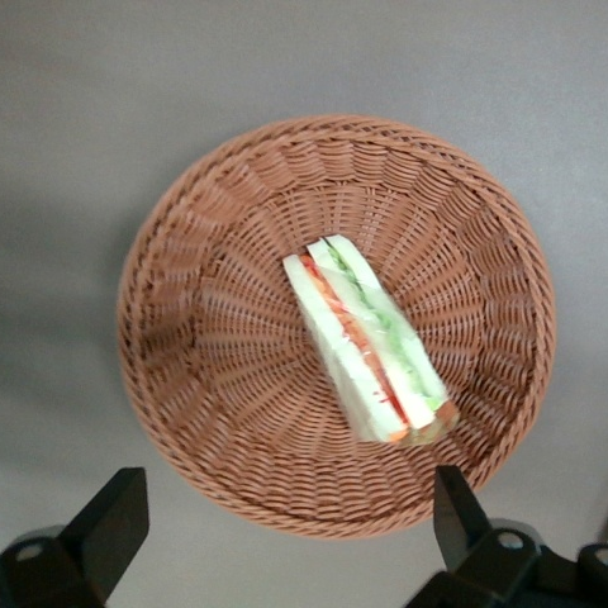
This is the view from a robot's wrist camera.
(1) Please work out how wide the round reddish-brown basket is.
Solution: roughly 28.9 cm
(2) which one closer to camera, the round reddish-brown basket or the sandwich?
Solution: the sandwich
